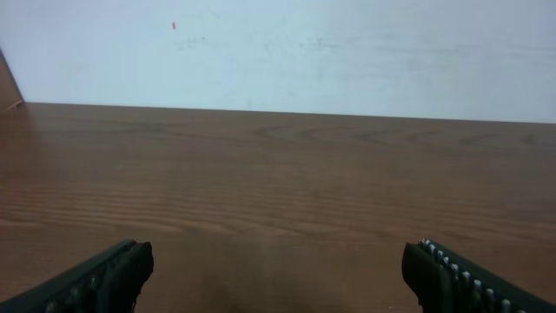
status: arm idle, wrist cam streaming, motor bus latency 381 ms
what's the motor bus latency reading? 381 ms
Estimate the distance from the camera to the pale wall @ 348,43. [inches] Depth: 21.5 inches.
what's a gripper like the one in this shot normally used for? It's used for grasping and holding objects.
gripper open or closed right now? Open.
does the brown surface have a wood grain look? Yes, it does.
